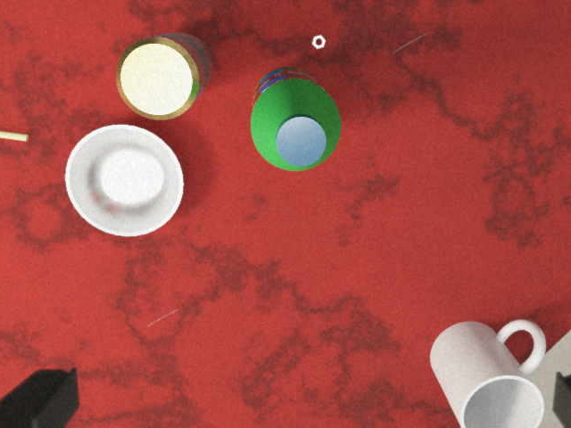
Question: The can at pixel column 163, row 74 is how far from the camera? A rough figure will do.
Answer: Looks like 0.41 m.

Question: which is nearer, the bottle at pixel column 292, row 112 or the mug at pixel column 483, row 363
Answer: The bottle is in front.

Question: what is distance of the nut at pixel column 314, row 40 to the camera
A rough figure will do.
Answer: 0.53 m or so.

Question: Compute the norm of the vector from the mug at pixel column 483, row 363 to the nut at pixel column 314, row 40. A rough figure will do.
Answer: I get 0.32 m.

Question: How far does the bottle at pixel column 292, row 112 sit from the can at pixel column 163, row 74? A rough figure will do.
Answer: The distance is about 0.09 m.

